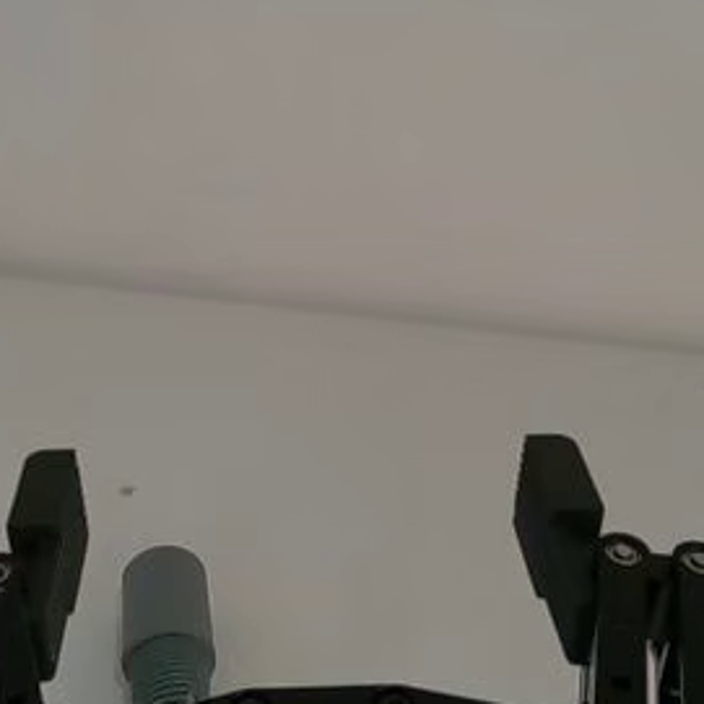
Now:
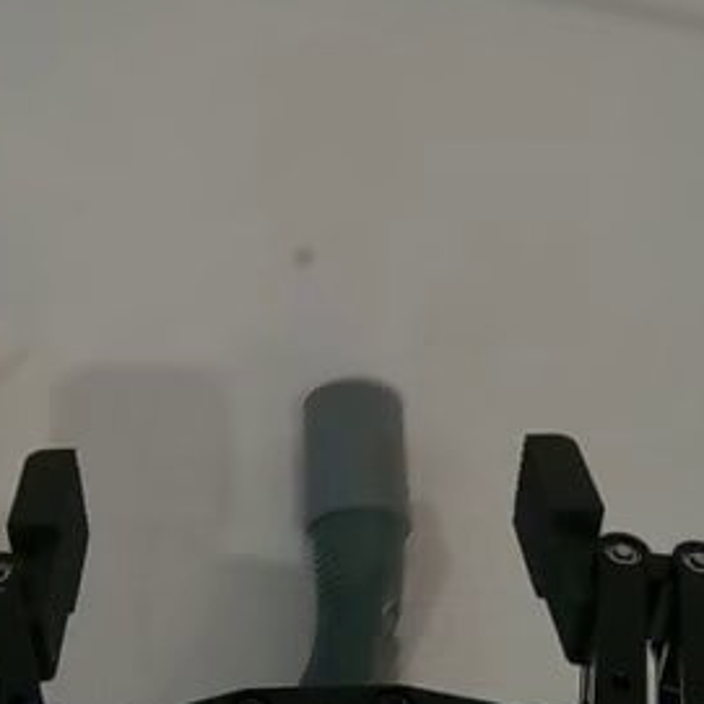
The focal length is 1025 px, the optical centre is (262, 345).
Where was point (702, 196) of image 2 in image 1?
[464, 365]
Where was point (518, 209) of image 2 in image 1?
[318, 381]
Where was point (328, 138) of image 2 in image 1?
[162, 343]
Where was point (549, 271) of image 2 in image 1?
[345, 421]
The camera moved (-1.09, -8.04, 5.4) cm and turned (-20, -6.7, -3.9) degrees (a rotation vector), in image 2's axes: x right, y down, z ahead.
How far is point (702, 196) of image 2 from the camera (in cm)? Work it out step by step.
Match in image 1: (464, 365)
Lens distortion: small
Without the rotation = (464, 365) rotated by (20, 6.7, 3.9) degrees = (619, 9)
Disparity in y = 9 - 196 = -187 px
Pixels from centre = 9 - 345 = -336 px
Depth = (focal length * move down - pixels from centre * move ahead) / disparity = (1025 * (-8.04) - (-336) * 5.4) / (-187) = (-8241 - (-1814.4)) / (-187) = -6426.6 / (-187) = 34.4 cm
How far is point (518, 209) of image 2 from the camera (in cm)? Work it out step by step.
Match in image 1: (318, 381)
Lens distortion: small
Without the rotation = (318, 381) rotated by (20, 6.7, 3.9) degrees = (457, 18)
Disparity in y = 18 - 209 = -191 px
Pixels from centre = 18 - 345 = -327 px
Depth = (focal length * move down - pixels from centre * move ahead) / disparity = (1025 * (-8.04) - (-327) * 5.4) / (-191) = (-8241 - (-1765.8)) / (-191) = -6475.2 / (-191) = 33.9 cm
